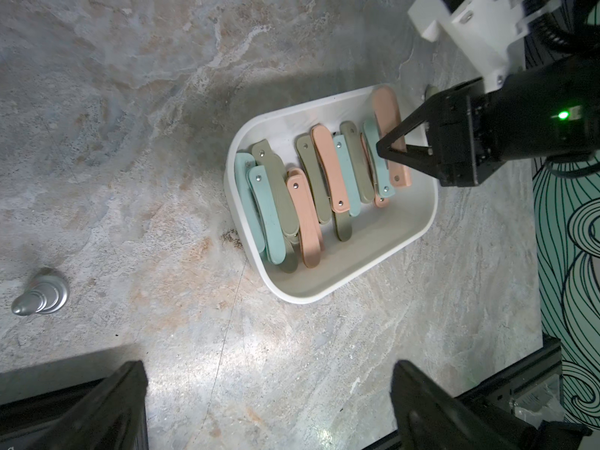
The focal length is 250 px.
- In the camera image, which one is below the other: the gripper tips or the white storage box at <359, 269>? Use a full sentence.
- The gripper tips appear below the white storage box at <359, 269> in the camera image.
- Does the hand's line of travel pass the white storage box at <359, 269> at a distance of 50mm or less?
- no
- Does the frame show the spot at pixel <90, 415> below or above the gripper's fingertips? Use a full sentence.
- In the frame, the spot at pixel <90, 415> is below the gripper's fingertips.
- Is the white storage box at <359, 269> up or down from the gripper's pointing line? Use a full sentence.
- For pointing at the white storage box at <359, 269>, the required vertical shift in the tool frame is down.
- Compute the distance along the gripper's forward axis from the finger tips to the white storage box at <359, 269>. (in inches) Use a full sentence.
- The along-axis distance from the fingertips to the white storage box at <359, 269> works out to 5.7in.
